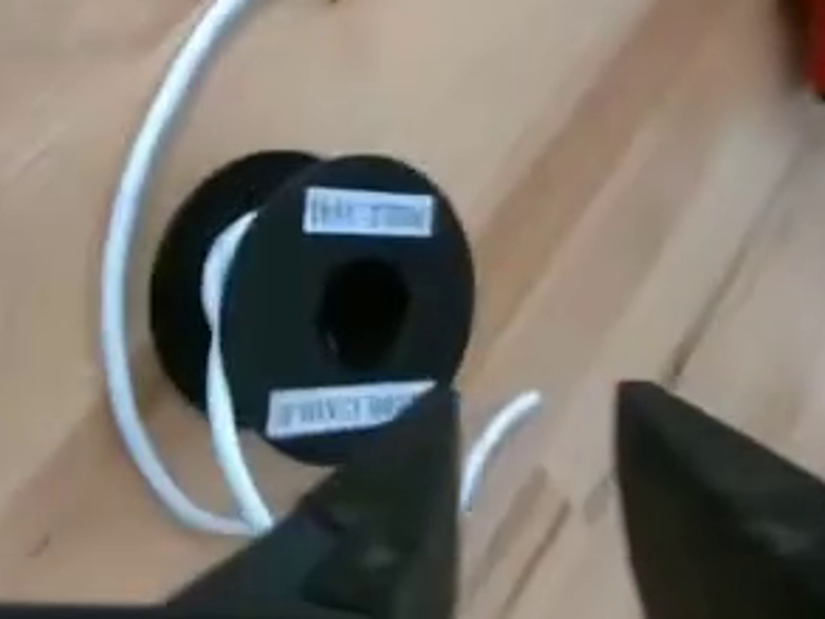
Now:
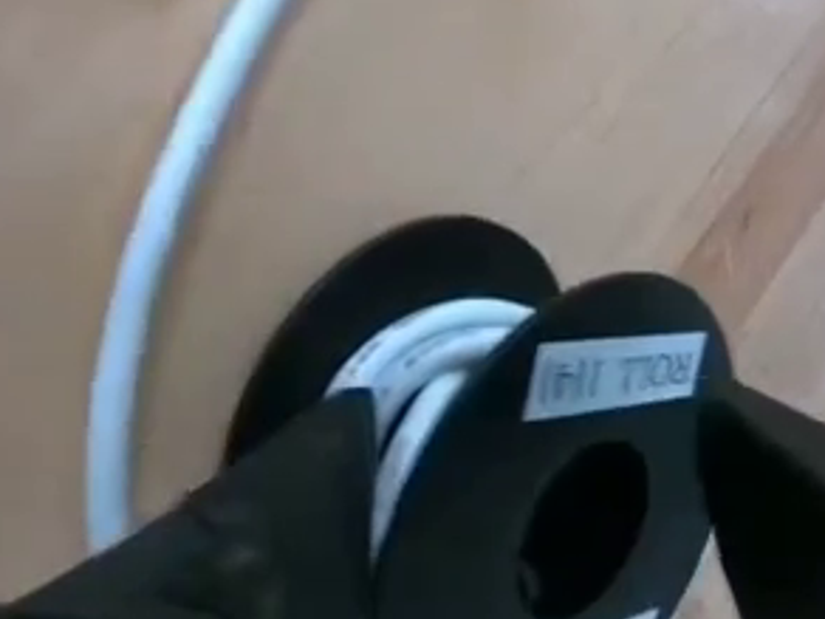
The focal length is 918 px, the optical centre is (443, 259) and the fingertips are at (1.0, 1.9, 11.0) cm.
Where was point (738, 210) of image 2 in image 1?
[536, 179]
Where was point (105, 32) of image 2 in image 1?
[101, 75]
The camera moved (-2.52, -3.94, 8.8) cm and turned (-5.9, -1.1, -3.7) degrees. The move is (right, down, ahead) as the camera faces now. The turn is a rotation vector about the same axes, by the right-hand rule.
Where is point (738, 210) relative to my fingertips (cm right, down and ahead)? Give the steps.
Match in image 1: (536, 179)
Lens distortion: small
With the camera's turn undone = (536, 179) rotated by (5.9, 1.1, 3.7) degrees = (563, 89)
Parallax in x = 563 - 738 = -175 px
Pixels from centre = 563 - 443 = 120 px
Depth = (focal length * move right - pixels from centre * move ahead) / parallax = (918 * (-2.52) - 120 * 8.8) / (-175) = (-2313.36 - 1056) / (-175) = -3369.36 / (-175) = 19.3 cm
Right of the camera = (x - centre x) * depth / focal length = (738 - 443) * 19.3 / 918 = 6.2 cm
Down from the camera = (y - centre y) * depth / focal length = (210 - 259) * 19.3 / 918 = -1.0 cm
Offset = (right, down, depth) - fingertips = (6.2, -1.0, 19.3) - (1.0, 1.9, 11.0) = (5.2, -2.9, 8.3) cm
Between the fingers? no
